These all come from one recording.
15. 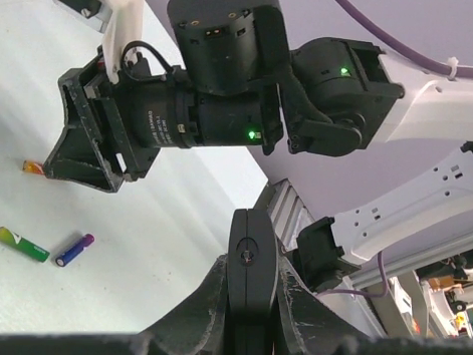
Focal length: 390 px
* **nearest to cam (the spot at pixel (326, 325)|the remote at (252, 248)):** the spot at pixel (326, 325)
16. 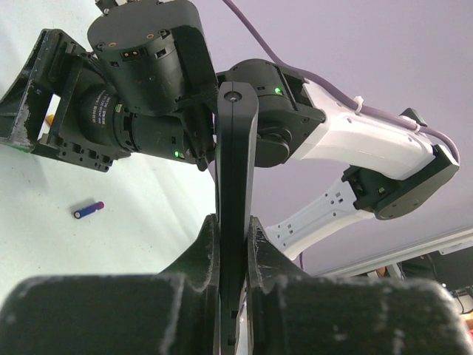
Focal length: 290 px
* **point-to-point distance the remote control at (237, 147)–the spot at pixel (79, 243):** 31.7 centimetres
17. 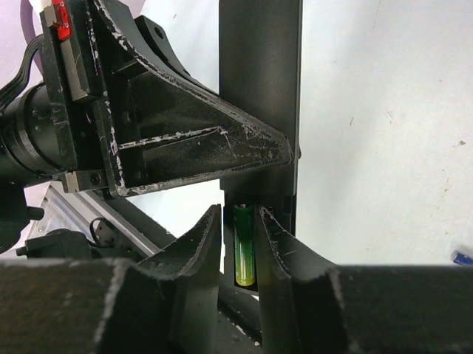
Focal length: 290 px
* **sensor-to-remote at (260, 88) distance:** 13.4 centimetres
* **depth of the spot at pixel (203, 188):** 41.2 centimetres
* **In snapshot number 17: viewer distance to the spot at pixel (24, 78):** 15.8 centimetres
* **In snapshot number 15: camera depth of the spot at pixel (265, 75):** 26.9 centimetres
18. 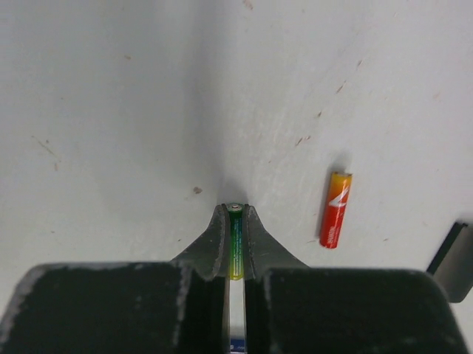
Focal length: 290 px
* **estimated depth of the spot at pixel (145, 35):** 11.8 centimetres
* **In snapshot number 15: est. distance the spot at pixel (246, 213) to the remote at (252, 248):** 1.2 centimetres
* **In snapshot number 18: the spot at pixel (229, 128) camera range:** 13.8 centimetres
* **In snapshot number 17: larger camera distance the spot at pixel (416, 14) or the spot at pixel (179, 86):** the spot at pixel (416, 14)
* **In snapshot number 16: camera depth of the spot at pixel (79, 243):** 33.1 centimetres
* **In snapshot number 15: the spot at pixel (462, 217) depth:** 76.8 centimetres
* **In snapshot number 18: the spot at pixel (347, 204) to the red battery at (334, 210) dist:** 1.4 centimetres
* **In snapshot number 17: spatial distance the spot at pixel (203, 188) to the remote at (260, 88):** 29.1 centimetres
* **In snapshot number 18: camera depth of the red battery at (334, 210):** 15.4 centimetres
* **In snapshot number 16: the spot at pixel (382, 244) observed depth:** 82.4 centimetres
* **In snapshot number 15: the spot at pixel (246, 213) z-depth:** 11.5 centimetres
